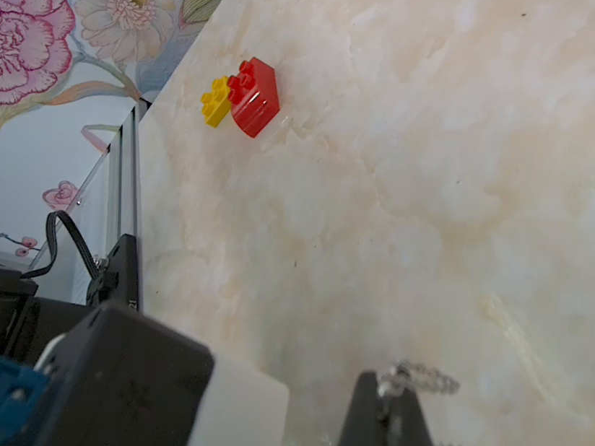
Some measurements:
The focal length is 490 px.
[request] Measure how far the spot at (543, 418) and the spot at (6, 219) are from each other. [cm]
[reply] Around 71.0cm, point to point.
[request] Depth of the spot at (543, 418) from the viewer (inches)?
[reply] Approximately 6.1in.
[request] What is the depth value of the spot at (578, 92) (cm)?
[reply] It's 16.8cm away.
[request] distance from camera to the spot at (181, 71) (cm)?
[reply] I'd say 54.3cm.
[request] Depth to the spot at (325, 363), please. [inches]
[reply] I'd say 9.5in.
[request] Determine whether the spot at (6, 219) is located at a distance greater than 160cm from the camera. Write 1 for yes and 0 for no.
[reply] 0
